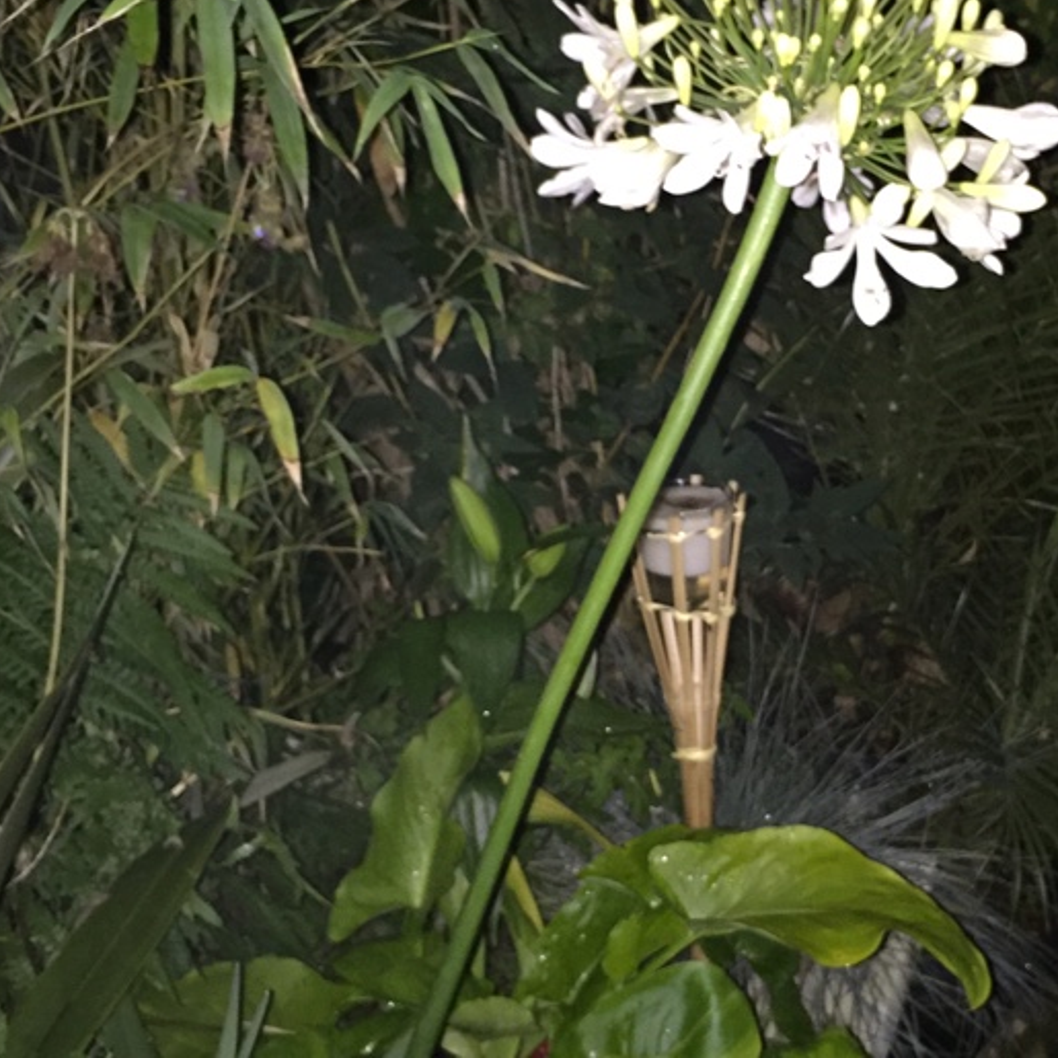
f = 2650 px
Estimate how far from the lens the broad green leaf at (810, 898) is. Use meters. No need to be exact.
around 1.3 metres
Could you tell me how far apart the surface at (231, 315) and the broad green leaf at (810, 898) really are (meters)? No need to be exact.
around 0.4 metres
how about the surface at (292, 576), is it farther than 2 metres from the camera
nope
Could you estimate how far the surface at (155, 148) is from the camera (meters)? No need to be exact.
around 1.3 metres
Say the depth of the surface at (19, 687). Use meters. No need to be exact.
around 1.3 metres
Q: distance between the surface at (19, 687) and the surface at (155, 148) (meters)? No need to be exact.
around 0.3 metres
